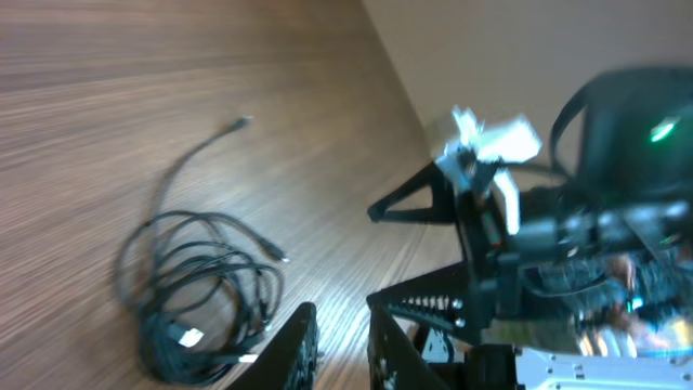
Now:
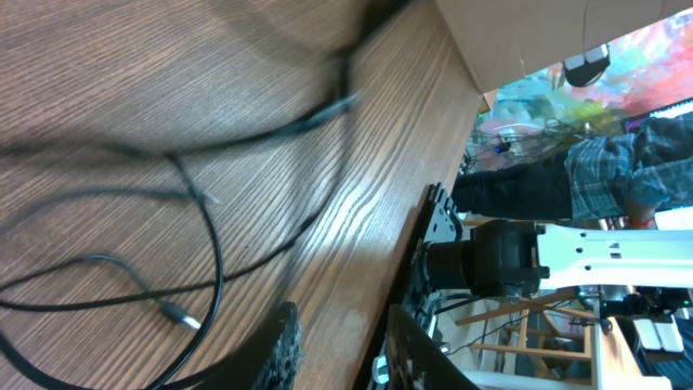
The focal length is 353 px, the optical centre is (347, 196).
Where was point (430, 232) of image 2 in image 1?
[426, 351]
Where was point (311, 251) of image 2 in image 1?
[328, 358]
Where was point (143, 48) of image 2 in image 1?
[233, 183]
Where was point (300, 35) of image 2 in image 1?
[336, 177]
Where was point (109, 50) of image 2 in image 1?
[213, 183]
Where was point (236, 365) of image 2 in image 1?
on the gripper
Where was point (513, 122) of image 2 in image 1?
hidden
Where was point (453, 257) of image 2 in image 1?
[448, 378]
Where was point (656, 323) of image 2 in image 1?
out of view
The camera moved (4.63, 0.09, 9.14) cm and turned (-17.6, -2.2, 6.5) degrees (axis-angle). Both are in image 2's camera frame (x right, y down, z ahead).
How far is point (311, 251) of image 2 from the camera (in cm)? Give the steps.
In image 1: (328, 358)
Lens distortion: small
With the camera's turn undone = (328, 358) rotated by (17.6, 2.2, -6.5) degrees = (354, 240)
Shift in x = 354 − 311 = 43 px
Pixels from centre = 354 − 347 = 7 px
Depth = (focal length × move right − pixels from centre × move ahead) ÷ shift = (353 × 4.63 − 7 × 9.14) ÷ 43 = (1634.39 − 63.98) ÷ 43 = 1570.41 ÷ 43 = 36.5 cm
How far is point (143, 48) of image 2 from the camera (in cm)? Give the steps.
In image 1: (233, 183)
Lens distortion: small
With the camera's turn undone = (233, 183) rotated by (17.6, 2.2, -6.5) degrees = (235, 84)
Shift in x = 235 − 143 = 92 px
Pixels from centre = 235 − 347 = -112 px
Depth = (focal length × move right − pixels from centre × move ahead) ÷ shift = (353 × 4.63 − (-112) × 9.14) ÷ 92 = (1634.39 − (-1023.68)) ÷ 92 = 2658.07 ÷ 92 = 28.9 cm
